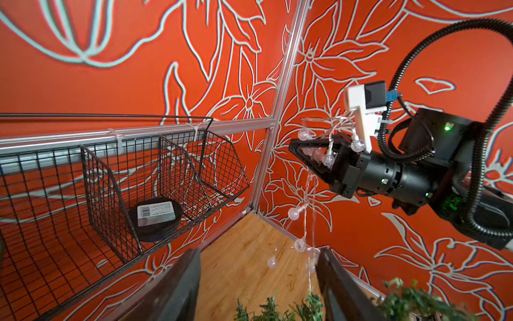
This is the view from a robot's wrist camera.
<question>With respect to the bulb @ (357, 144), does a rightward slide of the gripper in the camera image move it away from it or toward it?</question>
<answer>toward it</answer>
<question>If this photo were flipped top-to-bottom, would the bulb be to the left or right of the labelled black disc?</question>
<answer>right</answer>
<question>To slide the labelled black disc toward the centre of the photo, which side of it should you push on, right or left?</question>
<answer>left</answer>
